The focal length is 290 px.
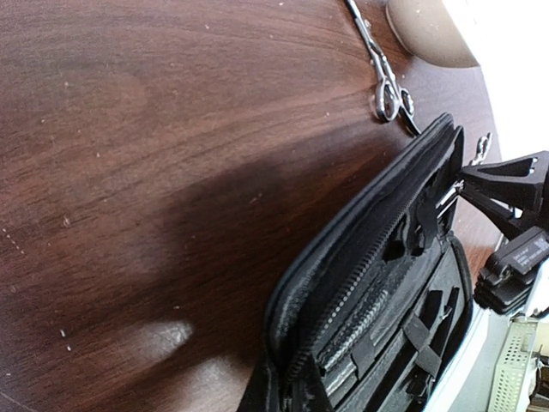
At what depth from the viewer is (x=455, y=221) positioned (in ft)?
0.880

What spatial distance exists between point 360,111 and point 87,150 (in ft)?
0.500

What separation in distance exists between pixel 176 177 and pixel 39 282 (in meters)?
0.062

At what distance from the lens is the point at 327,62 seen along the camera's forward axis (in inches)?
6.05

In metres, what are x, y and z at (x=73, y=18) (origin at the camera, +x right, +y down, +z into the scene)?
(-0.080, -0.075, 0.073)

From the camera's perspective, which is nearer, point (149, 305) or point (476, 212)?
point (149, 305)

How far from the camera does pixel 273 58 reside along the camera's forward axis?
130 millimetres

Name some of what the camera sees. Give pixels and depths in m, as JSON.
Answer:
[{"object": "smooth pale bowl", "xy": [425, 35], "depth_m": 0.179}]

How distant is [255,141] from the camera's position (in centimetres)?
12.3

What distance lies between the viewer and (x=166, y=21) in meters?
0.096

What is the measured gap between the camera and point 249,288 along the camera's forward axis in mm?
119

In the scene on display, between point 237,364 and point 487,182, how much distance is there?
8.08 inches

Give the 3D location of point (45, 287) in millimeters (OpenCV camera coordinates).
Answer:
(-77, 24, 71)

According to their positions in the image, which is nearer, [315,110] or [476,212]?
[315,110]

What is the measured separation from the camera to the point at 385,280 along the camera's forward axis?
15.9cm

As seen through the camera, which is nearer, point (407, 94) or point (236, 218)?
point (236, 218)

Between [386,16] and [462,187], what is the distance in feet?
0.543

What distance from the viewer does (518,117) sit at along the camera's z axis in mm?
468
